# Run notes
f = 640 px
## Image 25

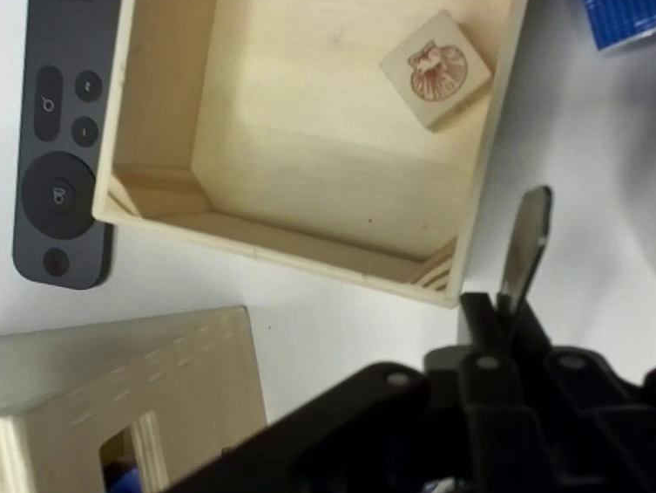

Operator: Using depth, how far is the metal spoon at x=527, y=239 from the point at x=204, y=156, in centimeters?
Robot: 16.9cm
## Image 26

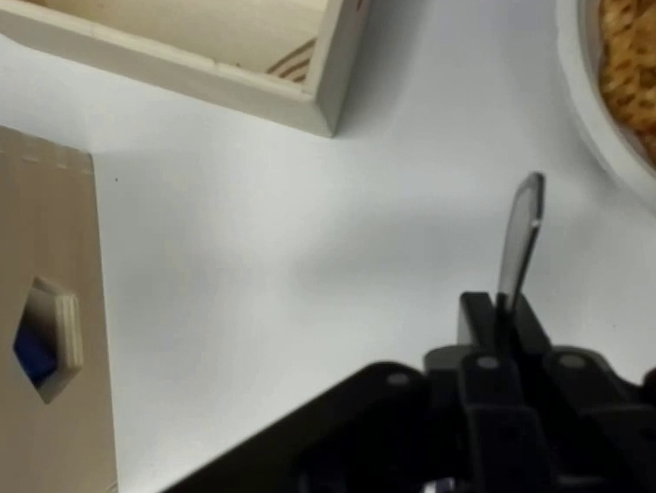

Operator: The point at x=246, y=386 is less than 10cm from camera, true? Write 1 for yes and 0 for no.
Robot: 0
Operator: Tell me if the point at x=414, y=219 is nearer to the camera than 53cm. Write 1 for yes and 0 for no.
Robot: 1
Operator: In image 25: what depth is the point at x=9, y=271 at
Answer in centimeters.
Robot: 31.6cm
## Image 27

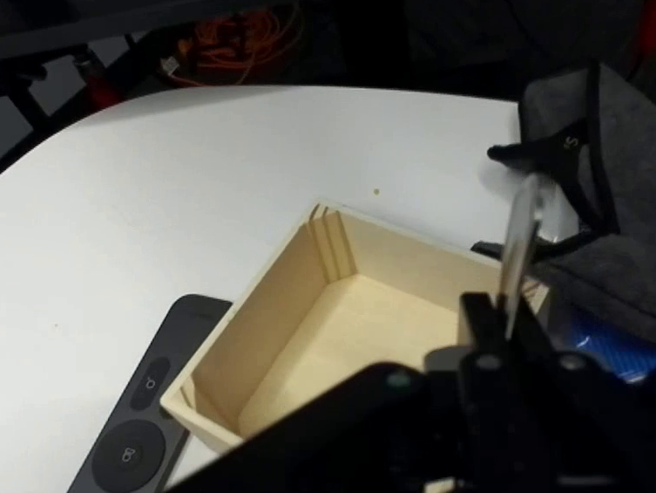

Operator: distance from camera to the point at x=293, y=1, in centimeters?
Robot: 42.8cm
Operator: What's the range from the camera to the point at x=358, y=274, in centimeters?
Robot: 37.6cm
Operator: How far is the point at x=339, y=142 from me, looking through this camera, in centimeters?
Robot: 44.9cm
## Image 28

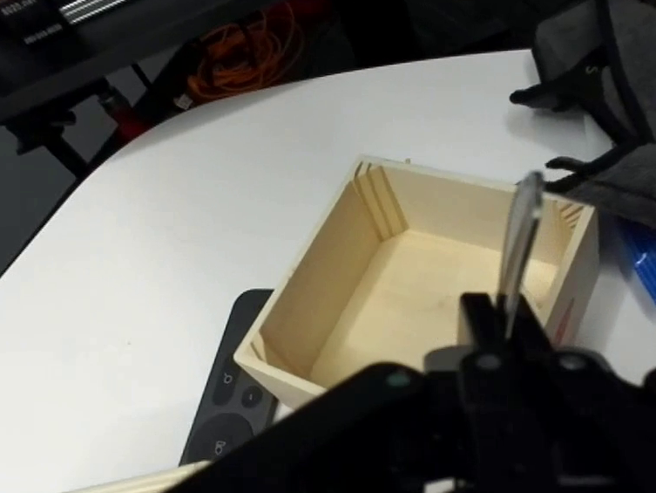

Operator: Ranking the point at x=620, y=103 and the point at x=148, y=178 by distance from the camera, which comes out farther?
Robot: the point at x=148, y=178
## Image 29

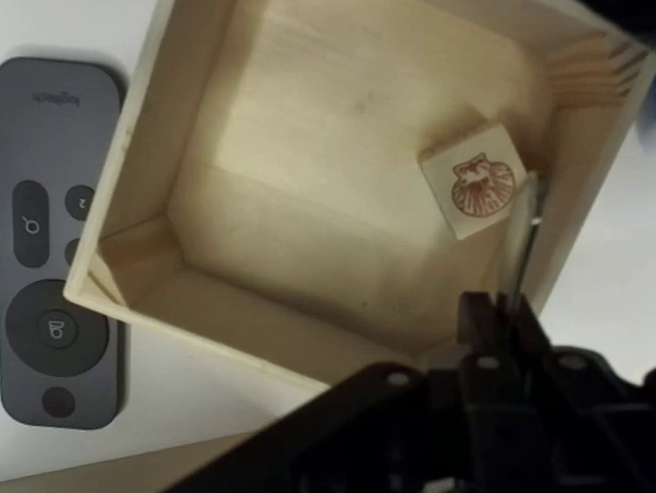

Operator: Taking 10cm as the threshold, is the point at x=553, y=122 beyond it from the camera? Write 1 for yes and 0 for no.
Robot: 1
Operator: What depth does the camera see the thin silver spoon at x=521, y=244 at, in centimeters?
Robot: 15.4cm
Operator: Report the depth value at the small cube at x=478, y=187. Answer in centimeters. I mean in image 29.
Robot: 20.6cm
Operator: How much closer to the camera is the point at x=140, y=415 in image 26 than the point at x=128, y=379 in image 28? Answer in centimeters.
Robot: 14.1cm
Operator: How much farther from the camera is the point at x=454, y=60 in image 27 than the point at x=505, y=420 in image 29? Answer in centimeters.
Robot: 151.2cm
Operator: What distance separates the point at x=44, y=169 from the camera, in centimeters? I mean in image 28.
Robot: 170.8cm
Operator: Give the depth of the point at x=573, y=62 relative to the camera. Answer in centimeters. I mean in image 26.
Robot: 18.7cm
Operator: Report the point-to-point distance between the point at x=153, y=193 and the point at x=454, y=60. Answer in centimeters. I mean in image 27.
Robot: 130.7cm
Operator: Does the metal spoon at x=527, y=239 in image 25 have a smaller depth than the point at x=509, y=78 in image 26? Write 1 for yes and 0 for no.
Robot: 1
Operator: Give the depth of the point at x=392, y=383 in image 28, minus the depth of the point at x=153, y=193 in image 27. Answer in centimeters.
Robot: -34.1cm
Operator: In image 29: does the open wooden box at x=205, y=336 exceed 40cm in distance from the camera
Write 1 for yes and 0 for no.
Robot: 0
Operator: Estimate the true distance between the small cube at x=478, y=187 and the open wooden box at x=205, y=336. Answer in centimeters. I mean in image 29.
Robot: 9.9cm
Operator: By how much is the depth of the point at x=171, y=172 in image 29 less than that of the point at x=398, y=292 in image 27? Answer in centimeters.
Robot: 12.9cm
